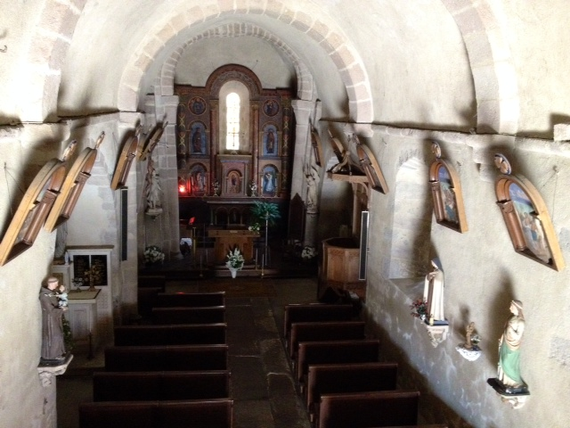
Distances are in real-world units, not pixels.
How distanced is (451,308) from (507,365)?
5.68ft

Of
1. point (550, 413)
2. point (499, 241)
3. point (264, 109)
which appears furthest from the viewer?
point (264, 109)

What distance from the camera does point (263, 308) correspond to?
12.1 metres

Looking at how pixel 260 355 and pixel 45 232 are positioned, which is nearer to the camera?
pixel 45 232

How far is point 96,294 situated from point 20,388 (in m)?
3.98

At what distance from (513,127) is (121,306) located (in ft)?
24.1

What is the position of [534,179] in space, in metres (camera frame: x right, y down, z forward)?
(2.34, -0.32, 5.37)

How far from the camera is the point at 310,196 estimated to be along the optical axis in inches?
605

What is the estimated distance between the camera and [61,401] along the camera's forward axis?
8102 millimetres

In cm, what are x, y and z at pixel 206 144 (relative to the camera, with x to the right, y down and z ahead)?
(-248, -220, 1808)

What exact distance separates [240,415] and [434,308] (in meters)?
3.07

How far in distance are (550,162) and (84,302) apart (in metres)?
7.17

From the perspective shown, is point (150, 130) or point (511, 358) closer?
point (511, 358)

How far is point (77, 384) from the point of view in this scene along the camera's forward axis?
28.2 ft

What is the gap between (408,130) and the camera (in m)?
8.25

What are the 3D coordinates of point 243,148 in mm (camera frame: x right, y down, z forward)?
(-1348, -2131, 18688)

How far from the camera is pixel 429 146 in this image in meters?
7.80

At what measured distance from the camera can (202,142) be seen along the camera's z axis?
18031 millimetres

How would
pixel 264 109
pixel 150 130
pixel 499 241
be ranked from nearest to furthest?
pixel 499 241 < pixel 150 130 < pixel 264 109

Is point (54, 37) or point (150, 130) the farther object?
point (150, 130)

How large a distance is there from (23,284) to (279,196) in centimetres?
1327

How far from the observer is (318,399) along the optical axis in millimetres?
7406

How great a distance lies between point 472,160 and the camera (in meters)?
6.58
